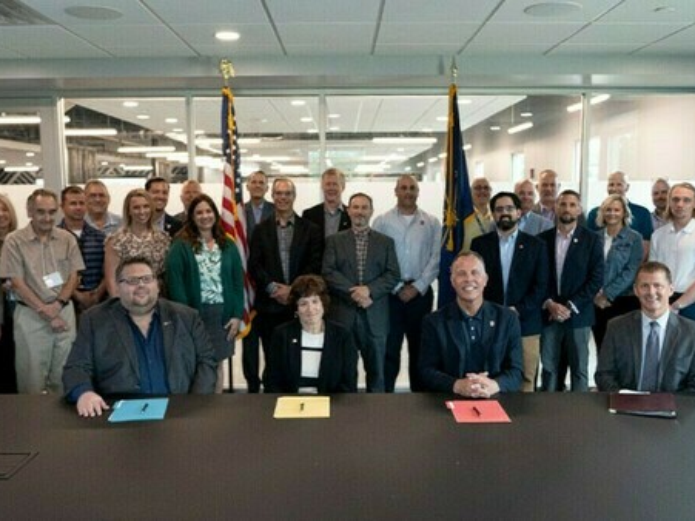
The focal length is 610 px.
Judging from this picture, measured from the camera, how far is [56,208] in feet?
11.5

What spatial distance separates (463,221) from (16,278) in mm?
2722

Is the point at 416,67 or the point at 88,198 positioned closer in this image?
the point at 88,198

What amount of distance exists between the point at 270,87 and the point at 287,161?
0.64m

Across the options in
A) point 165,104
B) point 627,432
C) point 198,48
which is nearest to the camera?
point 627,432

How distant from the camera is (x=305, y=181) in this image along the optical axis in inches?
208

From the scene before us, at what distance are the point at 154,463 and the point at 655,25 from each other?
3.69 meters

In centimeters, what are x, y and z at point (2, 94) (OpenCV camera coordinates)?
(-288, -138, 514)

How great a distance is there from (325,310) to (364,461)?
4.27ft

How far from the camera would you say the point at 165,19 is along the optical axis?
3.52 m

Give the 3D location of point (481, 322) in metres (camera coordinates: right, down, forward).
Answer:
(0.57, 0.26, 2.58)

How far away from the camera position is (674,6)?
3292 mm

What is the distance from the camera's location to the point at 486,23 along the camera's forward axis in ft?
12.1

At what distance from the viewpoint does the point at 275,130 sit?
5.36 meters

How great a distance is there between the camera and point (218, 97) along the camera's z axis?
205 inches

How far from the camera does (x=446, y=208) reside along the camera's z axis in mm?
4067

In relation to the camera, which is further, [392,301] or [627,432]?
[392,301]

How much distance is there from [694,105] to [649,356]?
3829 mm

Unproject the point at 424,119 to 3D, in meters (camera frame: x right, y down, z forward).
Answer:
(0.68, -1.25, 5.43)

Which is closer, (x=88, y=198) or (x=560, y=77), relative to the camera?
(x=88, y=198)

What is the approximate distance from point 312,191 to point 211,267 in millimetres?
2044

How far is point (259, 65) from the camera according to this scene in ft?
14.9

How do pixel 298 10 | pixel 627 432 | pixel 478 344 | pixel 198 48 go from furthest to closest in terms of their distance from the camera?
1. pixel 198 48
2. pixel 298 10
3. pixel 478 344
4. pixel 627 432
